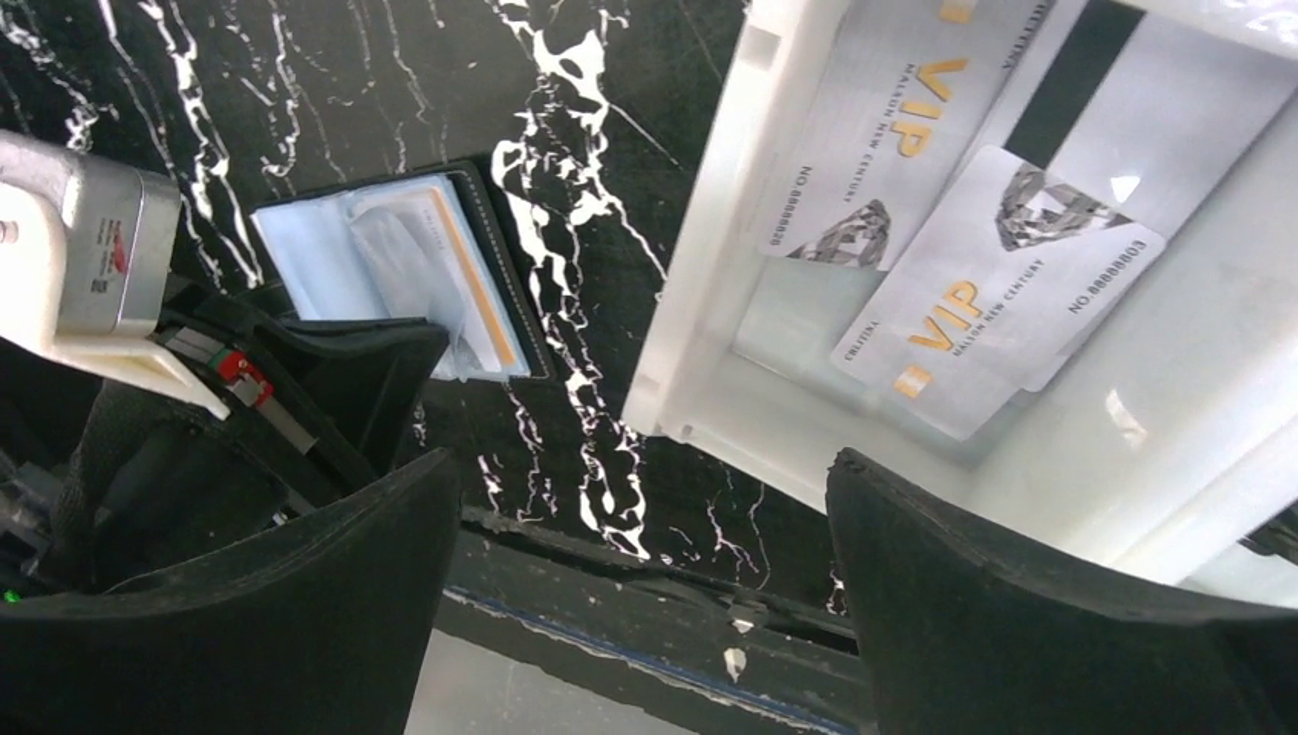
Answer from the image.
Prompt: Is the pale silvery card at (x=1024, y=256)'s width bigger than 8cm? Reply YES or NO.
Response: NO.

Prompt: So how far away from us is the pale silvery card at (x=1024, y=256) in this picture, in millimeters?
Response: Its depth is about 187mm.

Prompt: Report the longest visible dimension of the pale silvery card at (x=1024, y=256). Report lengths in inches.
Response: Around 3in long.

